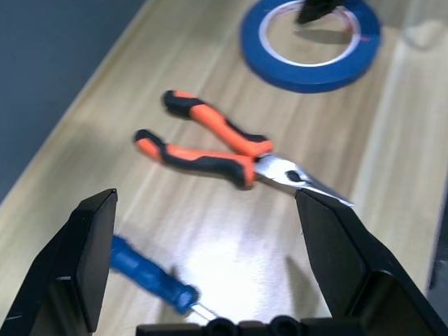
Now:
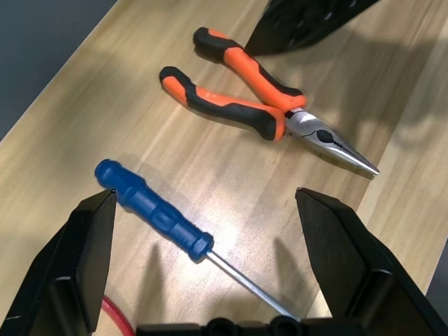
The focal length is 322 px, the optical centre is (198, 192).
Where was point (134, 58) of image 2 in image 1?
[111, 125]
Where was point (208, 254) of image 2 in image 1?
[193, 307]
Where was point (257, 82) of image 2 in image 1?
[224, 133]
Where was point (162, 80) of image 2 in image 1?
[136, 142]
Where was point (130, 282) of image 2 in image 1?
out of view
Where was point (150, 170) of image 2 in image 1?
[132, 229]
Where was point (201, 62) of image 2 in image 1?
[171, 122]
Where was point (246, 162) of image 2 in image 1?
[223, 210]
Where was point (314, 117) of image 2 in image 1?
[282, 159]
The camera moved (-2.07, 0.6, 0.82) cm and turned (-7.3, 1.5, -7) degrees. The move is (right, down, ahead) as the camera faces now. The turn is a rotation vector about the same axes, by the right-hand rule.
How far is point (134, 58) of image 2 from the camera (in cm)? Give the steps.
Match in image 1: (111, 125)
Lens distortion: small
With the camera's turn undone = (111, 125) rotated by (7.3, -1.5, 7) degrees = (110, 69)
Shift in x = 110 − 134 = -24 px
Pixels from centre = 110 − 198 = -88 px
Depth = (focal length × move right − pixels from centre × move ahead) / shift = (322 × (-2.07) − (-88) × 0.82) / (-24) = (-666.54 − (-72.16)) / (-24) = -594.38 / (-24) = 24.8 cm
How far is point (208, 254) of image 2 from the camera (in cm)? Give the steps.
Match in image 1: (193, 307)
Lens distortion: small
With the camera's turn undone = (193, 307) rotated by (7.3, -1.5, 7) degrees = (174, 261)
Shift in x = 174 − 208 = -34 px
Pixels from centre = 174 − 198 = -24 px
Depth = (focal length × move right − pixels from centre × move ahead) / shift = (322 × (-2.07) − (-24) × 0.82) / (-34) = (-666.54 − (-19.68)) / (-34) = -646.86 / (-34) = 19.0 cm
